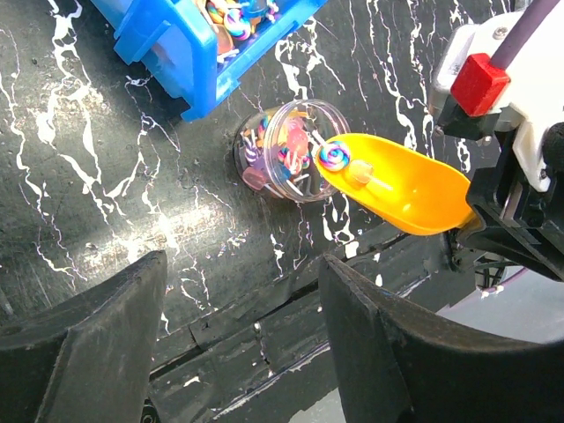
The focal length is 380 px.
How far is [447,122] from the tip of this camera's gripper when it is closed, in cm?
11.4

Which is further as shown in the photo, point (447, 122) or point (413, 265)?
point (413, 265)

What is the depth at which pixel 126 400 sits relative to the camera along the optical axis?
97 millimetres

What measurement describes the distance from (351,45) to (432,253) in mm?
280

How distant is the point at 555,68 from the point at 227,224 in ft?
0.802

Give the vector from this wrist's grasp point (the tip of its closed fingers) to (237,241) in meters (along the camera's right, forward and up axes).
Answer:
(-0.025, 0.196, -0.008)

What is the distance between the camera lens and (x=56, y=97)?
25.3cm

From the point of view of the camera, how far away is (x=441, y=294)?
52.6 cm

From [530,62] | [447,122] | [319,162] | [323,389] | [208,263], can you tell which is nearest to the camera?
[530,62]

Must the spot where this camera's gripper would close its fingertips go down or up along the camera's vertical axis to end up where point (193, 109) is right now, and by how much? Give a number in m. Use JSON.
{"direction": "up", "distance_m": 0.090}

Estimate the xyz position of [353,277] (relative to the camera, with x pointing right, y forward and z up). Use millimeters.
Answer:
(21, 114, -19)

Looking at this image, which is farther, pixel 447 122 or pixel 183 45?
pixel 183 45

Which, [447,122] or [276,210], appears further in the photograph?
[276,210]

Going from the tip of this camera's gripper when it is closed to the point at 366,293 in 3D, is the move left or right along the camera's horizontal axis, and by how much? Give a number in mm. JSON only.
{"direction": "right", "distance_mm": 38}

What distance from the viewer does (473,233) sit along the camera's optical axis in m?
0.283

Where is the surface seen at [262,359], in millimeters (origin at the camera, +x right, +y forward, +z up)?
(-20, 372, -145)

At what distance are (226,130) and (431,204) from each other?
0.589 feet

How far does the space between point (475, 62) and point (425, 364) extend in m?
0.134

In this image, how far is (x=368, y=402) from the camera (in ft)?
0.295

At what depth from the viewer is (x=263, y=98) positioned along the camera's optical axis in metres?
0.351

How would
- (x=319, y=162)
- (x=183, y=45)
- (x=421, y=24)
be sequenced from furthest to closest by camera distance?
(x=421, y=24)
(x=319, y=162)
(x=183, y=45)

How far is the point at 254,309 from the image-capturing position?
0.363 metres

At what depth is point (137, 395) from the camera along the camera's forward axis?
10.6 centimetres

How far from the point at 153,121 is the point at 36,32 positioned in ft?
0.318

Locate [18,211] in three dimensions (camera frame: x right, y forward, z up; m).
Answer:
(-0.181, 0.244, 0.000)

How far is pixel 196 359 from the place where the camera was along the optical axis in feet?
1.096

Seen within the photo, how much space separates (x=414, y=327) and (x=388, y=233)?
39.9 cm
